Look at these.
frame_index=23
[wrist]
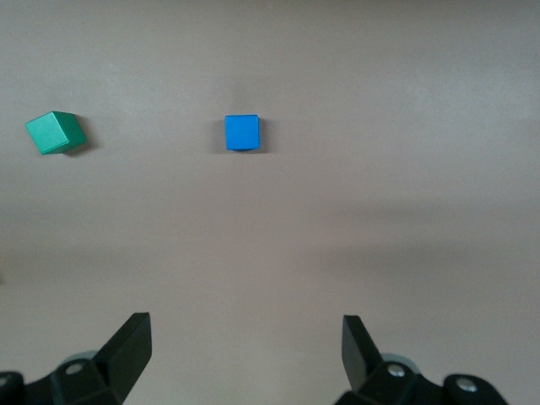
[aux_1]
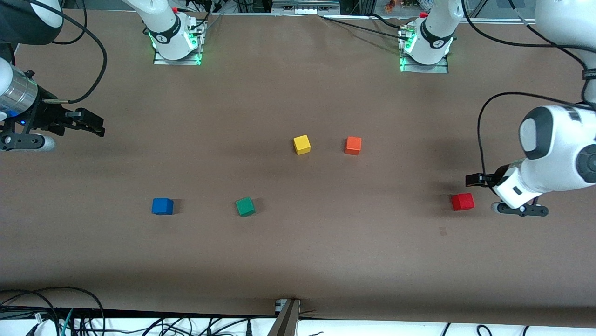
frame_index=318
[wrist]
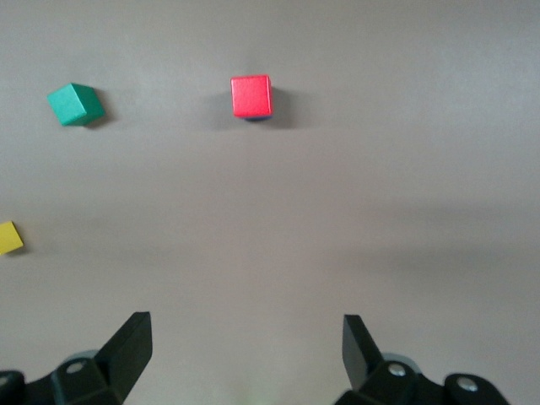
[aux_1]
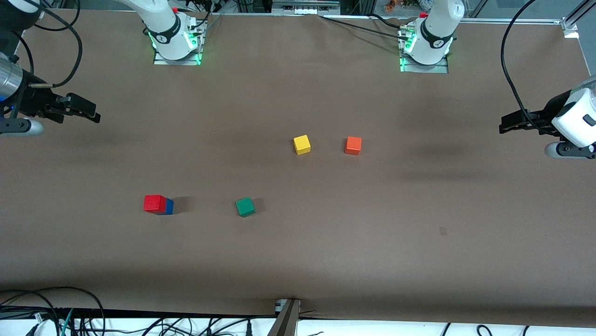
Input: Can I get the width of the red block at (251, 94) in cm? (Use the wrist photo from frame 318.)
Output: Close to 5.2 centimeters.
